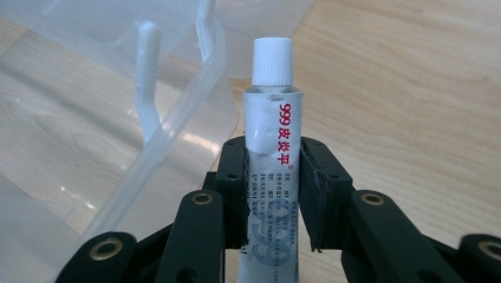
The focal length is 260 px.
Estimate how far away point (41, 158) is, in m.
0.251
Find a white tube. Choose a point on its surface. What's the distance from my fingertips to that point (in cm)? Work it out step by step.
Where the fingertips would meet: at (270, 156), depth ≈ 11.2 cm
White tube: at (269, 153), depth ≈ 8.9 cm
Ahead = object depth - fingertip depth = 8.9 - 11.2 = -2.3 cm
Right of the fingertips ≈ -0.2 cm
Down from the fingertips ≈ -0.2 cm
Total distance = sqrt(ahead^2 + right^2 + down^2) = sqrt((-2.3)^2 + (-0.2)^2 + (-0.2)^2) = 2.3 cm
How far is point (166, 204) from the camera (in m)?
0.222
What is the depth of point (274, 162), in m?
0.090
